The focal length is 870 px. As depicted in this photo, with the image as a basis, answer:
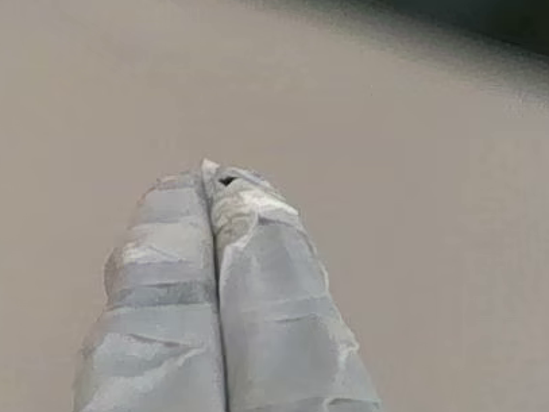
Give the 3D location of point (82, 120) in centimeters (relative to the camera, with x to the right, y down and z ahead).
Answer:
(-5.4, -2.4, 24.0)

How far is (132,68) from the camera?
0.824 feet

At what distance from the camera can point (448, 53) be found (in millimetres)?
288

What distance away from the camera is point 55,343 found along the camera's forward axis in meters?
0.213

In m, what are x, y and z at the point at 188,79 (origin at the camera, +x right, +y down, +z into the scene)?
(-0.026, -0.037, 0.255)

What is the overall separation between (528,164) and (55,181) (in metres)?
0.145

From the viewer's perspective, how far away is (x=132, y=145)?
241mm

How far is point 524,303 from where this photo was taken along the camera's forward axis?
0.856 feet

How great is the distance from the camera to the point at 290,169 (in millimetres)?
254

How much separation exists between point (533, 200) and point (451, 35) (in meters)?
0.059

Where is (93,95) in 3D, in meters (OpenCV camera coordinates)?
(-0.052, -0.031, 0.244)

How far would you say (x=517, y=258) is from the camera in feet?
0.873

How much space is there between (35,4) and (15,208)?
65mm

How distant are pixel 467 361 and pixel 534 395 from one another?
21 millimetres

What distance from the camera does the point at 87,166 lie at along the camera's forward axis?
23.4 centimetres

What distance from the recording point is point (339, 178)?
258 millimetres
